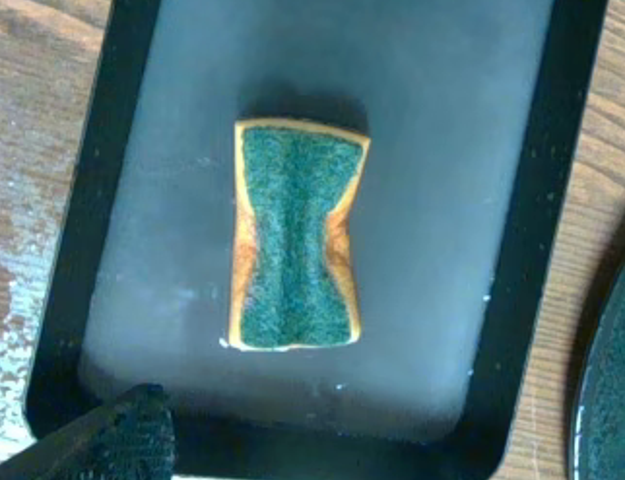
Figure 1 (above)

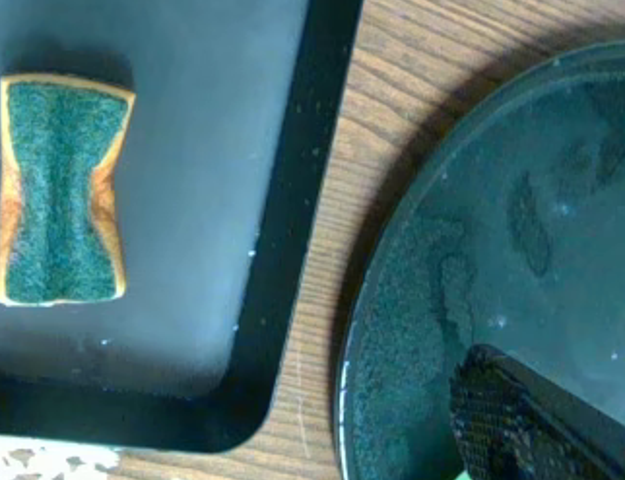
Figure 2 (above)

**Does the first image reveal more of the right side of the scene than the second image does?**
no

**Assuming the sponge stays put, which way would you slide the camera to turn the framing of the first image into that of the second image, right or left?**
right

